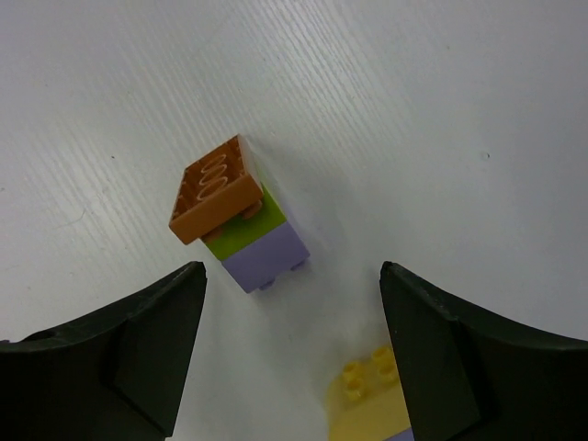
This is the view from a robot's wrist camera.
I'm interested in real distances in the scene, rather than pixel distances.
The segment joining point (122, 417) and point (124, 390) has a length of 6 millimetres.
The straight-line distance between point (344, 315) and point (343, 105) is 101 millimetres.
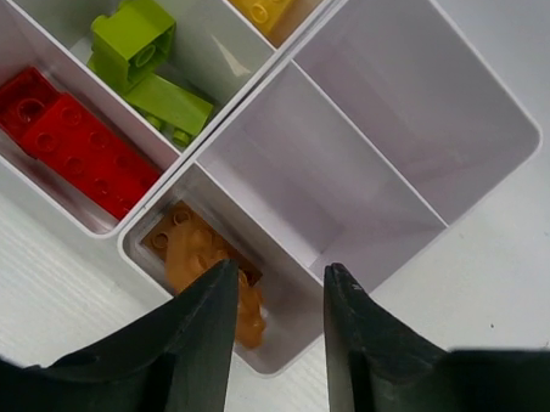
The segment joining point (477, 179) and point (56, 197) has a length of 188 millimetres.
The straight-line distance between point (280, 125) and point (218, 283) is 129 millimetres.
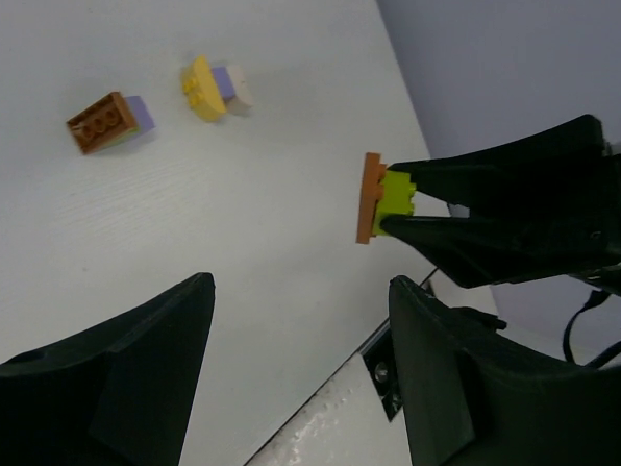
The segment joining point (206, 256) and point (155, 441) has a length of 344 millimetres.
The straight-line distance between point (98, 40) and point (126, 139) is 97 millimetres.
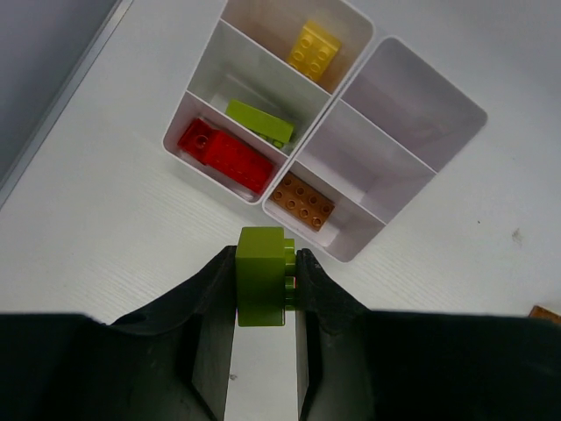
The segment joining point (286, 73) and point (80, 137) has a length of 218 millimetres.
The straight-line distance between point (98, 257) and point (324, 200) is 235 millimetres.
